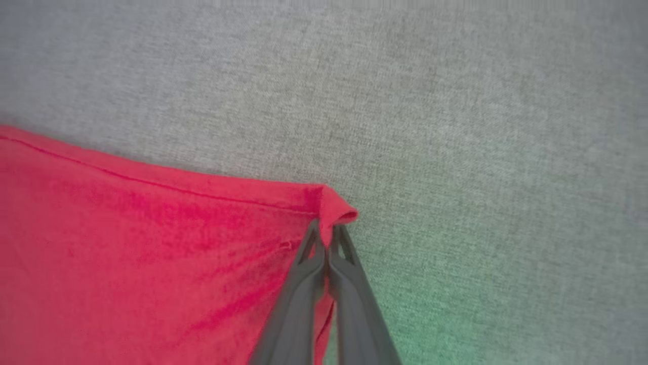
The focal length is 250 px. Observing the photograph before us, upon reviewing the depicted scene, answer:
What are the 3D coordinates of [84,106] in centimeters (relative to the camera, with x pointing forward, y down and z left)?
(12.7, -4.0, 12.6)

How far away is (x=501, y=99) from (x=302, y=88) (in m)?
0.094

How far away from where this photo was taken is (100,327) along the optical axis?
0.346 feet

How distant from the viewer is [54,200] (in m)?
0.115

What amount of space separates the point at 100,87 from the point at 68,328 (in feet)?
0.388

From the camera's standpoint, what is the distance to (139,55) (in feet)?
0.421

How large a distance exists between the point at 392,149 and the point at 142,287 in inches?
4.99

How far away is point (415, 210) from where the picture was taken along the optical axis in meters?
0.110

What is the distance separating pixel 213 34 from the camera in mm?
127

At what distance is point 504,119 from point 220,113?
134 mm

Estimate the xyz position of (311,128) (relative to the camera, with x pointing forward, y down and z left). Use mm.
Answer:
(117, -25, 6)

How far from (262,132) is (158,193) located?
0.182ft

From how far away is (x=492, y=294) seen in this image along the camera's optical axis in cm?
10.5

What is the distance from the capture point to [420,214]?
0.109m

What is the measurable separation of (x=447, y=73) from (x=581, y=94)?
0.213 feet

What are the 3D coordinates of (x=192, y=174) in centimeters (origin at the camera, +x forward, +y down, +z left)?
(11.5, -0.3, 6.1)

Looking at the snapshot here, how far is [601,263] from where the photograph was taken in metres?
0.104

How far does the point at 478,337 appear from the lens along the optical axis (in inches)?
4.08
